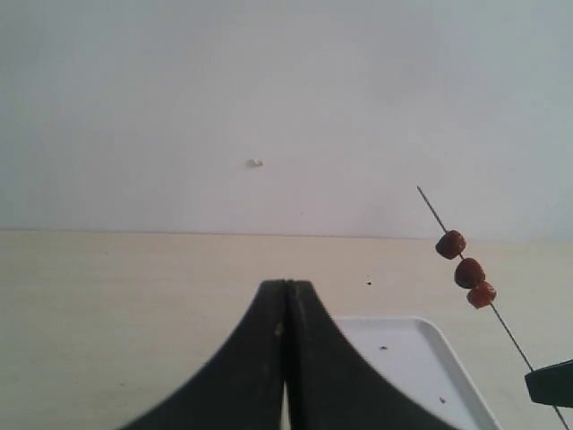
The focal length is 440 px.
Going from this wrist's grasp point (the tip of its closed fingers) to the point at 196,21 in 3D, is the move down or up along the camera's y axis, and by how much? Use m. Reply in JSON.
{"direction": "up", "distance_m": 0.224}

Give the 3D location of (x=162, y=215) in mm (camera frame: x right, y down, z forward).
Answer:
(-175, 29, 628)

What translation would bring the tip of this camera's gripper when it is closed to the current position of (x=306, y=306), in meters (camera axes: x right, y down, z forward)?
(0.003, -0.007, -0.021)

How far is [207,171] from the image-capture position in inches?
23.83

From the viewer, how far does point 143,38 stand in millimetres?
490

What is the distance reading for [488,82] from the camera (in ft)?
2.035

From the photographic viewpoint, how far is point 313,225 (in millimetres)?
699

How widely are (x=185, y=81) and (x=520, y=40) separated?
1.458ft

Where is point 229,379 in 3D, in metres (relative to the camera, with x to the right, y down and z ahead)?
(-0.009, 0.030, 0.071)

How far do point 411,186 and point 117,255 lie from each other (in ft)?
1.463

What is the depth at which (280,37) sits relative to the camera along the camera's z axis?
1.715ft

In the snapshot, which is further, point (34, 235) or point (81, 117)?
point (34, 235)

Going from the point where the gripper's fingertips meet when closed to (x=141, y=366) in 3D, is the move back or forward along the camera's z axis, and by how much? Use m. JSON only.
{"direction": "forward", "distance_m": 0.334}

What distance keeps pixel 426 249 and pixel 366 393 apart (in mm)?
715

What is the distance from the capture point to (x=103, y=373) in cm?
43.9

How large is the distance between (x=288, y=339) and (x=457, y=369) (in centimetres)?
50.1

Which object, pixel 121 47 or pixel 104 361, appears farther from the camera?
pixel 121 47

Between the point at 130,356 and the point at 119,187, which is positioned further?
the point at 119,187

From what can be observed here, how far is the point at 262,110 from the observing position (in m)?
0.572

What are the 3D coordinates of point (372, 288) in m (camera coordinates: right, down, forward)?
(0.125, 0.134, 0.628)

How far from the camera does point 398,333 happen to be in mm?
560

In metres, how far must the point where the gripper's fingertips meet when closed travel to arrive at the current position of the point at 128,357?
0.401

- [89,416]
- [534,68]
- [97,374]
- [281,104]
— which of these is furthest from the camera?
[534,68]

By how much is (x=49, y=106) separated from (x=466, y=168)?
0.591 m

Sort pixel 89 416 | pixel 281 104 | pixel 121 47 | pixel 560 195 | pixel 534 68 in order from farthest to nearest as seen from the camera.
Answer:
pixel 560 195, pixel 534 68, pixel 281 104, pixel 121 47, pixel 89 416

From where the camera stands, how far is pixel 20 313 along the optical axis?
1.579 feet

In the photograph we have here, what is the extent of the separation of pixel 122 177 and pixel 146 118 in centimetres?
9.2
